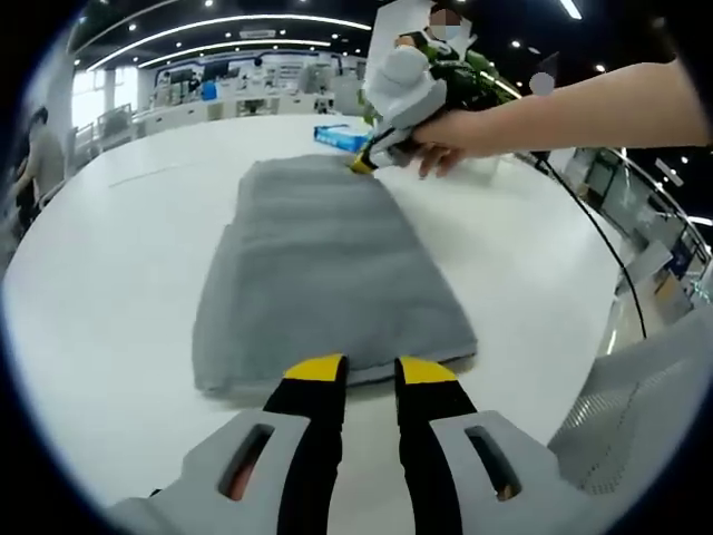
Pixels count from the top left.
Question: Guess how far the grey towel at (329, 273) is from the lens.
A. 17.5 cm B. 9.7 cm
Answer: A.

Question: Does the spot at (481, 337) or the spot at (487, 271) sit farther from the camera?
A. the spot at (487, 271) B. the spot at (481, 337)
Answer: A.

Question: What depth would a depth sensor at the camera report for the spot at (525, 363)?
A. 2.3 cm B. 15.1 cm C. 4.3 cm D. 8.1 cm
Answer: B.

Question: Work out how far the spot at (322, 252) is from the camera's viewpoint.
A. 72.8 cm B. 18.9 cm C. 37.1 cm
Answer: B.

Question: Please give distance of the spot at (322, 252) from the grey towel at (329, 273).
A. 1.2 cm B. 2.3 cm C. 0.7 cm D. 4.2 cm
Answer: B.

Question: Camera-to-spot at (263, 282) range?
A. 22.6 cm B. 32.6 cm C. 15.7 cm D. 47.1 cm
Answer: C.

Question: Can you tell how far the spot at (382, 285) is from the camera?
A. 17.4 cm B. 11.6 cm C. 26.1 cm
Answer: A.

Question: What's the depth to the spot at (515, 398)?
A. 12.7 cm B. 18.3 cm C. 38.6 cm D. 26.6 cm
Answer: A.

